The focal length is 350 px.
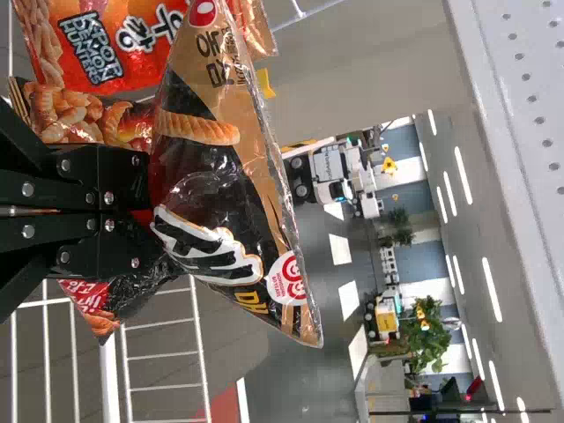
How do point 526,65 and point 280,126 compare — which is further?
point 280,126

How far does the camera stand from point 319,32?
4.499 ft

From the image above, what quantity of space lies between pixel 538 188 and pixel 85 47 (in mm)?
354

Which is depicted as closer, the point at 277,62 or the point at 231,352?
the point at 231,352

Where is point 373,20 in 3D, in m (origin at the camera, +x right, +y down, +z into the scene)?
(0.330, -0.717, 1.306)

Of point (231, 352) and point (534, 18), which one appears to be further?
point (231, 352)

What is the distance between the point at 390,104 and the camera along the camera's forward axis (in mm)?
1678

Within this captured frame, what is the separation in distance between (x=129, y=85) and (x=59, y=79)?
0.184ft

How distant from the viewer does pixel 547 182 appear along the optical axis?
0.726ft

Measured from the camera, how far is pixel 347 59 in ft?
4.418

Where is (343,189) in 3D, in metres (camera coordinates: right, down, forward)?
(0.639, -0.219, 3.888)

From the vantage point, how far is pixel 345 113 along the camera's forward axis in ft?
5.719

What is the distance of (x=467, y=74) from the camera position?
0.809 feet

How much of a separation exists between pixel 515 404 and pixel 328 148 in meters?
4.406

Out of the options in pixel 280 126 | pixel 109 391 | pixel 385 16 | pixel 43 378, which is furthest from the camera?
pixel 280 126

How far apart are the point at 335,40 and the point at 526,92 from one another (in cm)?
126.1

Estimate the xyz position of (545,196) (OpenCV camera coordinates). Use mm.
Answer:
(167, -9, 220)

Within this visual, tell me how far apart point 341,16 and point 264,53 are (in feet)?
4.069

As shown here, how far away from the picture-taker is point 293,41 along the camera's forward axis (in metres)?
1.404

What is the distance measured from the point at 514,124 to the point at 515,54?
0.051m

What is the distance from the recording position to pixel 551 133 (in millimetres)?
224

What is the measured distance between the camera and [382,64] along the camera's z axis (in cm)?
140.0

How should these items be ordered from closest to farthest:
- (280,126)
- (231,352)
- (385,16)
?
(231,352)
(385,16)
(280,126)
